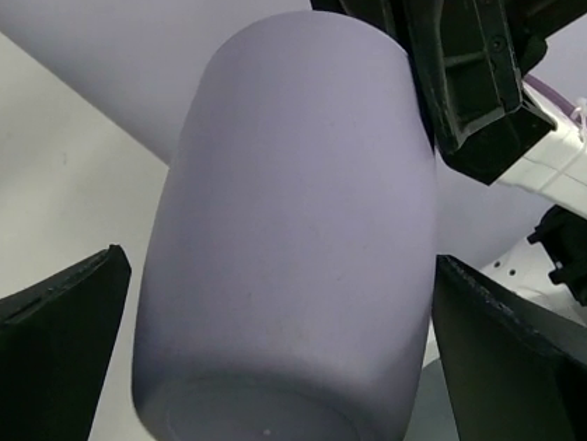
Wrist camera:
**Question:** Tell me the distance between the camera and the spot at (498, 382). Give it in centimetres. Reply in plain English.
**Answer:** The depth is 9.2 cm.

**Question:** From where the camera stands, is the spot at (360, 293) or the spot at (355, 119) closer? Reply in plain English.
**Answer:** Looks like the spot at (360, 293).

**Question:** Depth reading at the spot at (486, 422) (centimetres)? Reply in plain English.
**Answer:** Its depth is about 9.7 cm.

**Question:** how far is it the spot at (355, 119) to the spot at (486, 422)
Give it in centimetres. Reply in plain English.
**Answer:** approx 6.9 cm

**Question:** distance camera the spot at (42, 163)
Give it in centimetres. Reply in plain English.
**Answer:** 60.8 cm from the camera.

